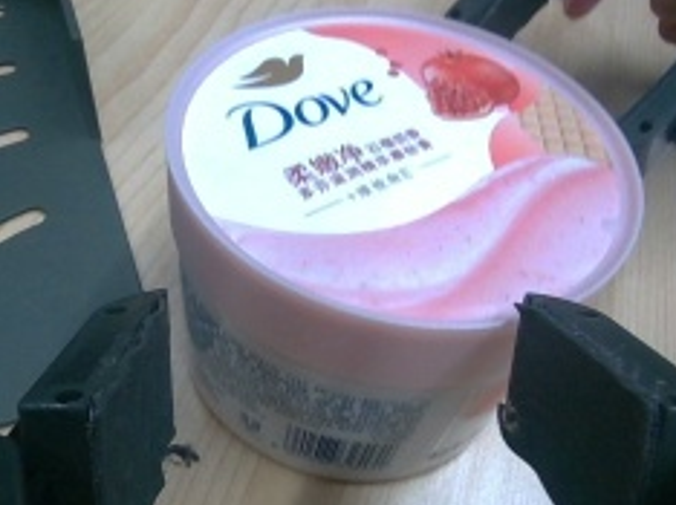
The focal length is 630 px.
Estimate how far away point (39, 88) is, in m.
0.23
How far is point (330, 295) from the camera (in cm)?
10.2
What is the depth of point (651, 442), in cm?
7.0
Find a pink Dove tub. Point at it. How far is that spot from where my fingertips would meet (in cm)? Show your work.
Where the fingertips would meet: at (339, 362), depth ≈ 11.4 cm
Pink Dove tub: at (403, 168), depth ≈ 11.9 cm
Ahead = object depth - fingertip depth = 11.9 - 11.4 = 0.5 cm
Right of the fingertips ≈ 1.3 cm
Down from the fingertips ≈ -3.6 cm
Distance = √(ahead² + right² + down²) = √(0.5² + 1.3² + (-3.6)²) = 3.9 cm
